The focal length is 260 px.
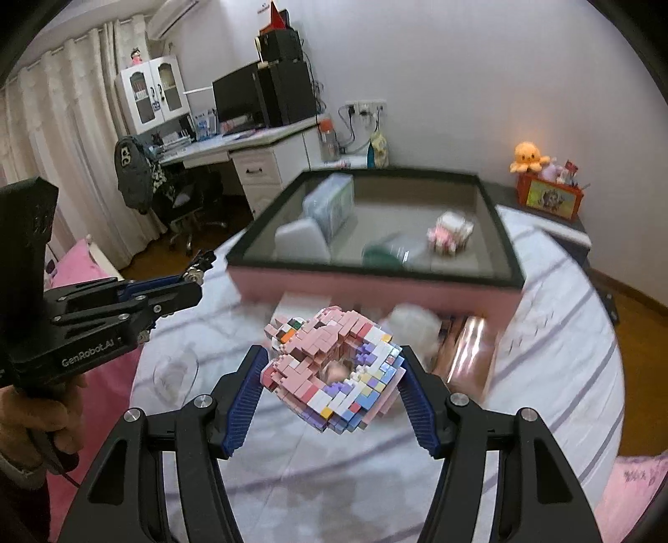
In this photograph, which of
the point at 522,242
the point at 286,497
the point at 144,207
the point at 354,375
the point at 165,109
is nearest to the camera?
the point at 354,375

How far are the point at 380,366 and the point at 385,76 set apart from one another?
144.7 cm

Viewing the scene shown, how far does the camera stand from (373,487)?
0.13 meters

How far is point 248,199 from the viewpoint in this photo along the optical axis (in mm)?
1344

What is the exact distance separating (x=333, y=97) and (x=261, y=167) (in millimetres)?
623

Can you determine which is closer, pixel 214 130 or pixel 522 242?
pixel 522 242

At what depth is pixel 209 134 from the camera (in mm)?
1756

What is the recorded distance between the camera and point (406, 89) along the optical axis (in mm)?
979

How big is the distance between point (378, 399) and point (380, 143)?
1.35 meters

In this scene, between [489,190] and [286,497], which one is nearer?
[286,497]

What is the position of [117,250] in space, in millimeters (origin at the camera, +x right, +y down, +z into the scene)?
(-1971, -338, 1778)

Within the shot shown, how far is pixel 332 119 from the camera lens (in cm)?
129.5

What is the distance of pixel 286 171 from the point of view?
1.17 m

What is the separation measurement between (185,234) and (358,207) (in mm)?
2146

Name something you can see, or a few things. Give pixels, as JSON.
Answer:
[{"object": "brick ring", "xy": [334, 368]}]

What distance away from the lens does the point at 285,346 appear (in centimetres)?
10.2

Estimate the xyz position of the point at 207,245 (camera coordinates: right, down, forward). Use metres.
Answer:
(-0.930, -0.317, 1.806)

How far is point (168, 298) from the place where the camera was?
0.467 ft
